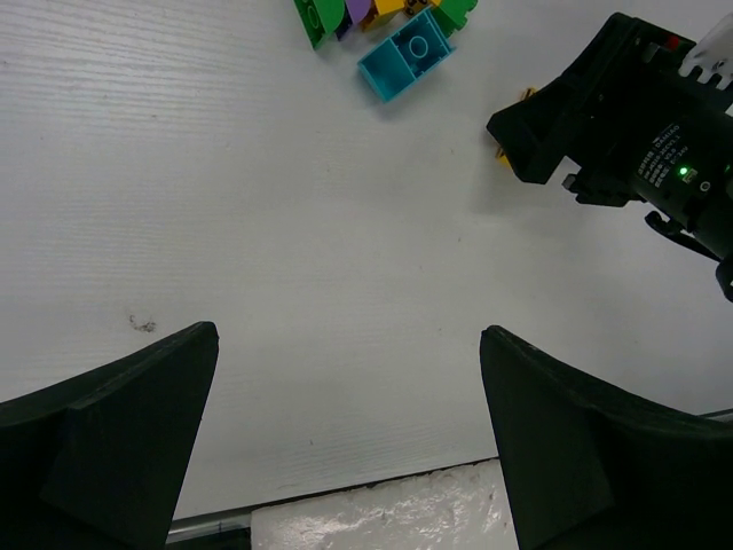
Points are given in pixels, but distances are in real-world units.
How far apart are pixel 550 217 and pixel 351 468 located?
0.265 meters

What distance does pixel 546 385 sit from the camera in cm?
9.5

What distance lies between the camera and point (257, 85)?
286 mm

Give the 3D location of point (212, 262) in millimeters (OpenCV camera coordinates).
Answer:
(-97, -12, 291)

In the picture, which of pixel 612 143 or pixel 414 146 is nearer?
pixel 612 143

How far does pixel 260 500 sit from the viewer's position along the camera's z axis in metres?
0.324

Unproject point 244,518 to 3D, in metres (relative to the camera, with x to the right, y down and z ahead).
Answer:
(-0.085, 0.172, 0.324)

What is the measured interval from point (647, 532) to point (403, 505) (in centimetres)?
33.6

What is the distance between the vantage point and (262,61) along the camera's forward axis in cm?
28.6

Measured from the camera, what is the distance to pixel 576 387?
9.1 cm

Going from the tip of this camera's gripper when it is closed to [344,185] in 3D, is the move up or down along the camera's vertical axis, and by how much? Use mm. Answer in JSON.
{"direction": "up", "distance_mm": 85}

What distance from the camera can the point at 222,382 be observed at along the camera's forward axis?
0.994ft

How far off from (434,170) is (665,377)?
13.54 inches

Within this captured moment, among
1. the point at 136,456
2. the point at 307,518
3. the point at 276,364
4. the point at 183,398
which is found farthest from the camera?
the point at 307,518

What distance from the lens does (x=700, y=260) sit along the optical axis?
457 mm

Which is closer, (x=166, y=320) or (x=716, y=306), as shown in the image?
(x=166, y=320)

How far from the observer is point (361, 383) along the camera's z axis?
13.37 inches

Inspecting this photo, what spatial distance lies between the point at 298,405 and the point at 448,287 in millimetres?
146

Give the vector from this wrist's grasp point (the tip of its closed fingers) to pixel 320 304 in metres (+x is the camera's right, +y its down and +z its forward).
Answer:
(-0.024, -0.001, 0.171)

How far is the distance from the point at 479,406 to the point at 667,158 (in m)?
0.234

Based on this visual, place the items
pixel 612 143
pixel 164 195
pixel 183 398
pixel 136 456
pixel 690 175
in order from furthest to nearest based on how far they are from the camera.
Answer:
pixel 164 195 → pixel 612 143 → pixel 690 175 → pixel 183 398 → pixel 136 456

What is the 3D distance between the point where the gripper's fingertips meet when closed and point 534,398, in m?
0.066

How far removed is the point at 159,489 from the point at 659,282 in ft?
1.579

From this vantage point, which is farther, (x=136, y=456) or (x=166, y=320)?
(x=166, y=320)

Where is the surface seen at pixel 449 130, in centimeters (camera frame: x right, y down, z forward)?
(6.6, -11.5, 33.8)

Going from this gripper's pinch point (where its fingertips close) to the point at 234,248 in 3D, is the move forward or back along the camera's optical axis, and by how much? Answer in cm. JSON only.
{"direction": "forward", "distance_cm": 14.5}

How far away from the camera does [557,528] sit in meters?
0.090
